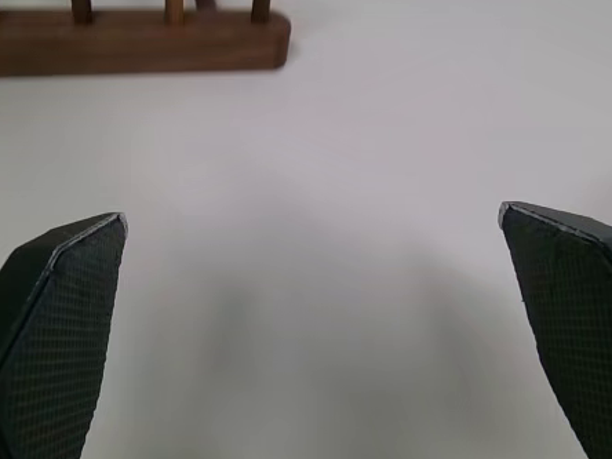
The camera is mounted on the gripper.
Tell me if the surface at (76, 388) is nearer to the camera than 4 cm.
Nope.
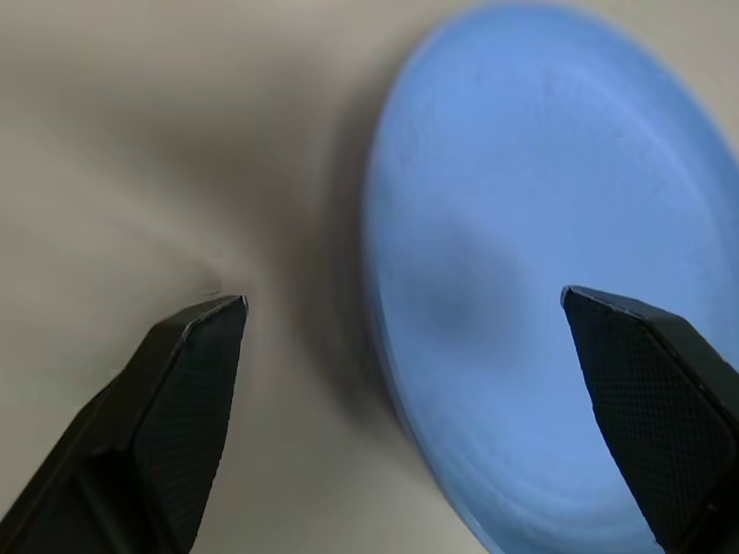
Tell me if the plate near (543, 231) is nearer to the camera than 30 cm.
Yep.
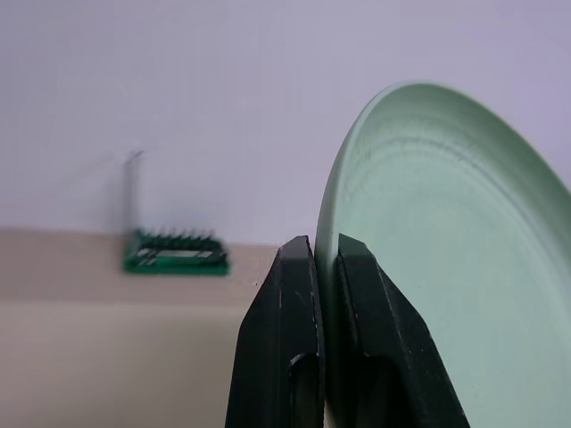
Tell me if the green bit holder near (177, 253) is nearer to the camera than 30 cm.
Nope.
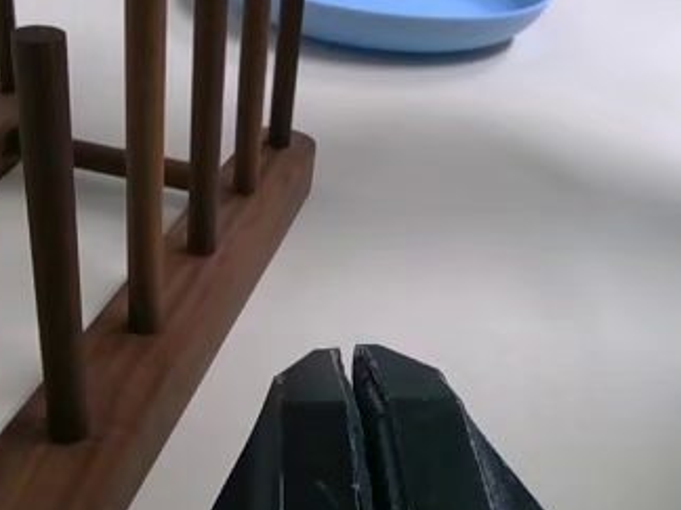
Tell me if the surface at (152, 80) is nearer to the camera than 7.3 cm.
Nope.
